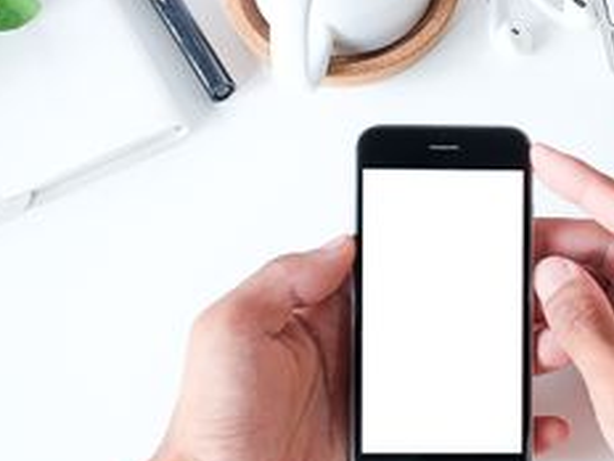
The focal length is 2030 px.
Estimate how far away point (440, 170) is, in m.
0.80
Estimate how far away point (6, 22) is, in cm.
84.0
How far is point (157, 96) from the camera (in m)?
0.85
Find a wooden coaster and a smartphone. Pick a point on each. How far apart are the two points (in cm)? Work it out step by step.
Wooden coaster: pixel (358, 62), depth ≈ 86.1 cm
Smartphone: pixel (443, 313), depth ≈ 80.0 cm
Difference across the image ≈ 11.3 cm
Depth difference = 86.1 − 80.0 = 6.1 cm
Straight-line distance = √(difference across the image² + depth difference²) = √(11.3² + 6.1²) = 12.8 cm
